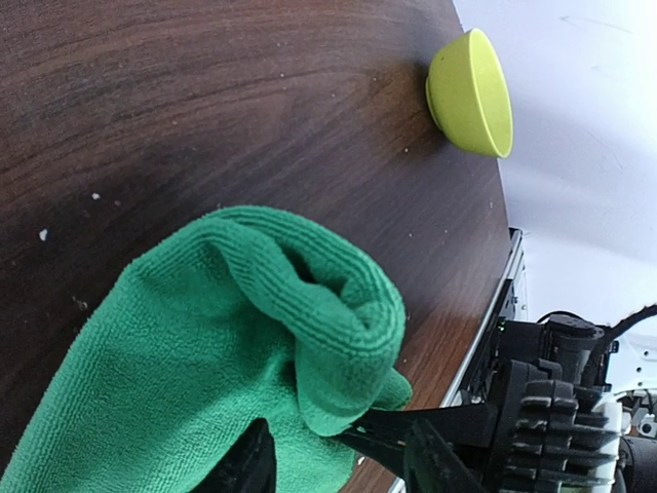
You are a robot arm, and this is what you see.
**Question:** what is distance between pixel [171, 81] and pixel [338, 301]
(Unit: inches) Number only.
**Answer:** 4.0

**Question:** Tell me how far it is between pixel [522, 272] and pixel [456, 338]. (Unit: inches) Number only.
**Answer:** 12.0

**Question:** If I'm looking through this camera, how far away is pixel [456, 338], in inches? Number only.
**Answer:** 12.4

